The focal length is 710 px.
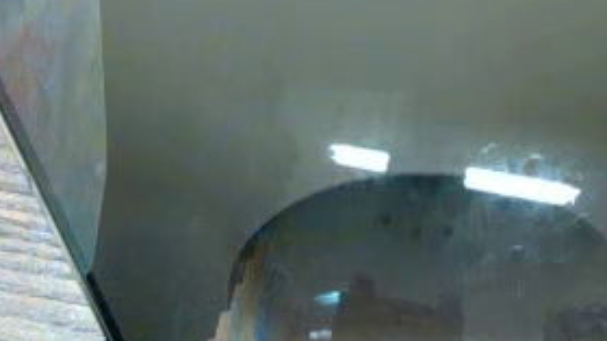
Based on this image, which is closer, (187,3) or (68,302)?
(187,3)

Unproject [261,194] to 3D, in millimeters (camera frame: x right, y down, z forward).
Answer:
(-4, 2, 77)

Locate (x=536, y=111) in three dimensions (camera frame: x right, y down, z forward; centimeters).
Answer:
(2.2, -0.5, 6.4)

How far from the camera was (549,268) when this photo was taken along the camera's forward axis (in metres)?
0.075

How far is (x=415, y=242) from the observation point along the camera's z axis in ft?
0.252

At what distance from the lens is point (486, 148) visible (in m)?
0.068

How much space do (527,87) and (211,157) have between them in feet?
0.108

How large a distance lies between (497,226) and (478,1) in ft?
0.085

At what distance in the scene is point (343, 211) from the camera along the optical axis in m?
0.076

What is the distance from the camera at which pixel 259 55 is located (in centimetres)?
6.7

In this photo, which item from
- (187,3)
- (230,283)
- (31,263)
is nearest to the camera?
(187,3)

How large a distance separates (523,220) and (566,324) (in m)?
0.016

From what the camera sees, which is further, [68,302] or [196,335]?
[68,302]

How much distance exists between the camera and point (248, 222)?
80mm

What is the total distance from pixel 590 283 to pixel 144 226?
0.050 m

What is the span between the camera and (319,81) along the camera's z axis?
6.7 centimetres

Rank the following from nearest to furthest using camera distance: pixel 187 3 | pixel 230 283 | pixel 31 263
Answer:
1. pixel 187 3
2. pixel 230 283
3. pixel 31 263

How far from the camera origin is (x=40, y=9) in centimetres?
7.0

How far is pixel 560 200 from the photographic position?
0.228ft

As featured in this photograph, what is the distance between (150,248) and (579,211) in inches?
1.90

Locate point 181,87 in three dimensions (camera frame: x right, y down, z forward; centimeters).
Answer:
(-1.1, -0.8, 7.1)

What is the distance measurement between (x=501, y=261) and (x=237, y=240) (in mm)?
29
